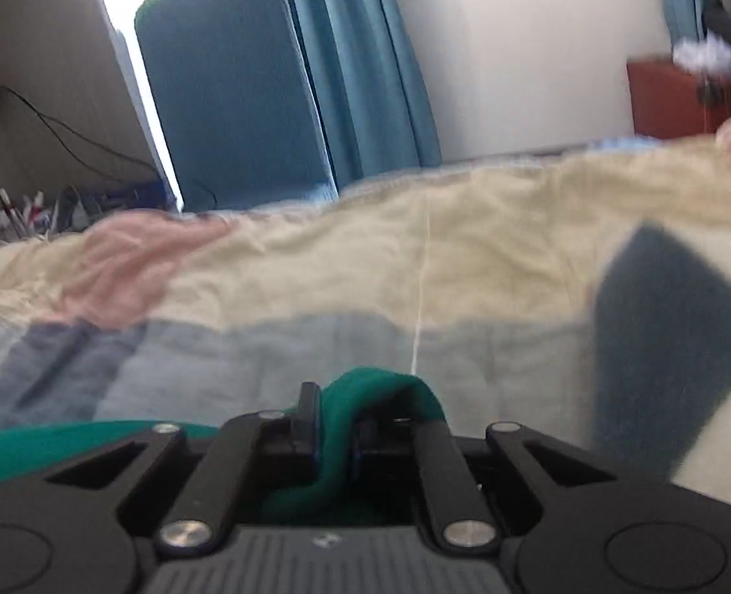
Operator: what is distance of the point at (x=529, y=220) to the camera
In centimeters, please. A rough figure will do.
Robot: approximately 32 cm
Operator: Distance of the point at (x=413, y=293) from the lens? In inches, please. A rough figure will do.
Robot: approximately 11 in
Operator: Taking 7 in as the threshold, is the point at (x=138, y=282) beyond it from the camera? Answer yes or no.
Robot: yes
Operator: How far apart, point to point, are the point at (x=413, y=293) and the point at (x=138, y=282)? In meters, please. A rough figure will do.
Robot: approximately 0.25 m
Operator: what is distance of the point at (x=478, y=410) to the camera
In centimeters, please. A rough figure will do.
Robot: approximately 20 cm
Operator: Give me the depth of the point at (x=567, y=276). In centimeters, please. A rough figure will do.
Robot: approximately 26 cm
